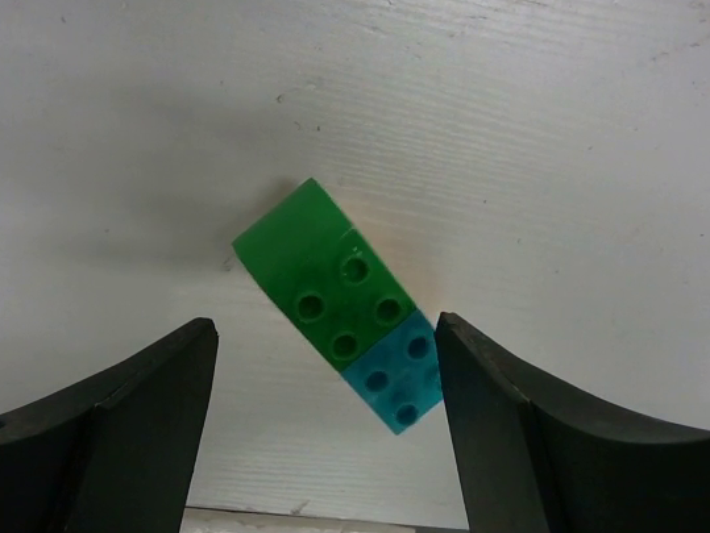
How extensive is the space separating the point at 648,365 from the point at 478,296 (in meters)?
0.090

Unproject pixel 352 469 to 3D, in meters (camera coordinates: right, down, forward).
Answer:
(-0.001, 0.089, 0.230)

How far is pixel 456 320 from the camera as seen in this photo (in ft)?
0.451

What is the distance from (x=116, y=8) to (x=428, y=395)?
152 millimetres

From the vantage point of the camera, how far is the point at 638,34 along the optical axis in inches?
6.88

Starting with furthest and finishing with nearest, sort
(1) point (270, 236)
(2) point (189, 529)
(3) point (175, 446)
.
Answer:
1. (2) point (189, 529)
2. (1) point (270, 236)
3. (3) point (175, 446)

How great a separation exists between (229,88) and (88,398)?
0.364 feet

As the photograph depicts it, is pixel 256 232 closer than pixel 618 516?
No

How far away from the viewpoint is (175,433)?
113mm

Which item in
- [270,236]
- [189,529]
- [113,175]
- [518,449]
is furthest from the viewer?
[189,529]

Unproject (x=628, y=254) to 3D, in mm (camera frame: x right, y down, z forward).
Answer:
(108, -5, 207)

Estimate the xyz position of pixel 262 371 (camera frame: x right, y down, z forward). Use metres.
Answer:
(-0.037, 0.042, 0.206)

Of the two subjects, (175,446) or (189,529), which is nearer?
(175,446)

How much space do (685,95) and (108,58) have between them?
19.6cm

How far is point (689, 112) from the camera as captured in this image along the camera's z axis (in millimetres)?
188

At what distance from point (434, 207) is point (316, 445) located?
0.371ft

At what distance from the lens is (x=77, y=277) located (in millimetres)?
182

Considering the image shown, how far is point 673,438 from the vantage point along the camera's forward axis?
62 mm

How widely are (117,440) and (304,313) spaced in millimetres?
70

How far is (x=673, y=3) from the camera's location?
0.172 meters

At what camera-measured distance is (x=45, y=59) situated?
15.5cm

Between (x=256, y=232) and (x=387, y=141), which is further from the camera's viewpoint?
(x=387, y=141)

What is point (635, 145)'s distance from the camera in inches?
7.47
